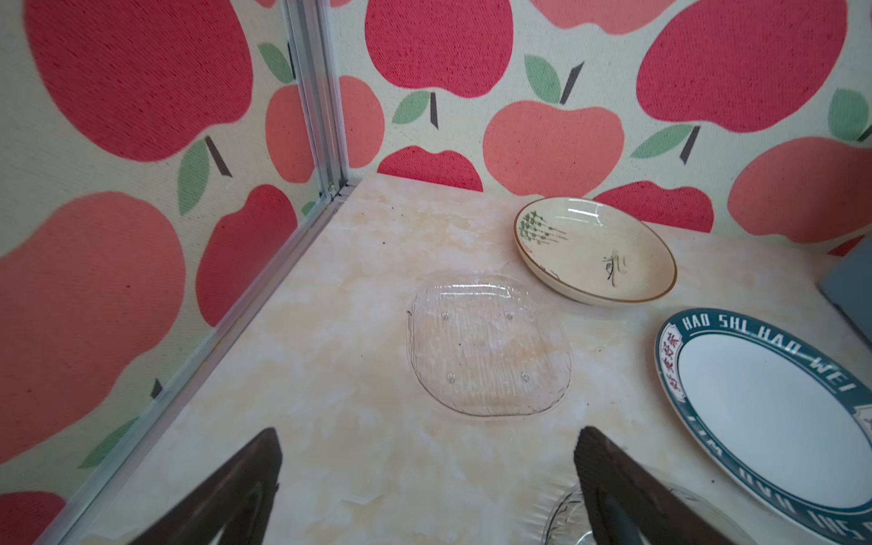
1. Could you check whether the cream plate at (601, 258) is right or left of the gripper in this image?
right
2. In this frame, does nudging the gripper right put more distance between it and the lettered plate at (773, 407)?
no
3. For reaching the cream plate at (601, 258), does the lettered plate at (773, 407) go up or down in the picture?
up
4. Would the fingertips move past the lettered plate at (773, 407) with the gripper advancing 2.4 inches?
no
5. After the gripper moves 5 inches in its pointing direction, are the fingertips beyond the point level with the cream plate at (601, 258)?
no
